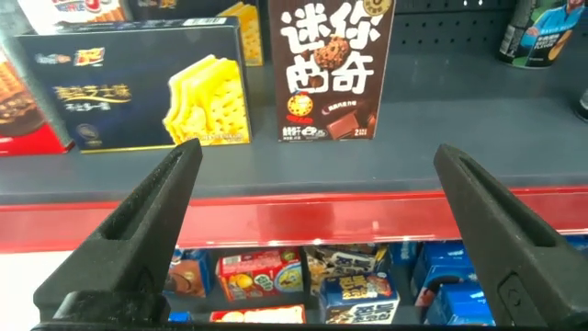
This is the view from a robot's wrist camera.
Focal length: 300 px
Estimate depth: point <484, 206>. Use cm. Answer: 9.0
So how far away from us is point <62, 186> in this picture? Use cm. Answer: 25.5
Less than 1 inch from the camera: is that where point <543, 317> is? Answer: no
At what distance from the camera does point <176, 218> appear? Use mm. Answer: 101
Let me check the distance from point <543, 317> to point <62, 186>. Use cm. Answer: 31.7
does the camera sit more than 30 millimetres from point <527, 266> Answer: yes
